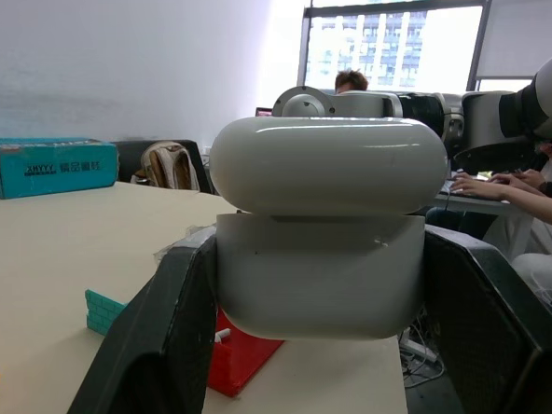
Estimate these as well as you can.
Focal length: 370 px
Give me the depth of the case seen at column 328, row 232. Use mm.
Around 86 millimeters.
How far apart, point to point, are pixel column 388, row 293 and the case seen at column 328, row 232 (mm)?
Close to 19 millimeters.
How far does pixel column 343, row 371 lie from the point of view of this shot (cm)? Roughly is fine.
I'd estimate 29 centimeters.
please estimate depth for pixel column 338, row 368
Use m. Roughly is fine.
Pixel column 338, row 368 sits about 0.29 meters away.
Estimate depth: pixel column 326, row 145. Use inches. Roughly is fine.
Around 3 inches.
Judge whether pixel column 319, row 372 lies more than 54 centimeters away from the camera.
nope
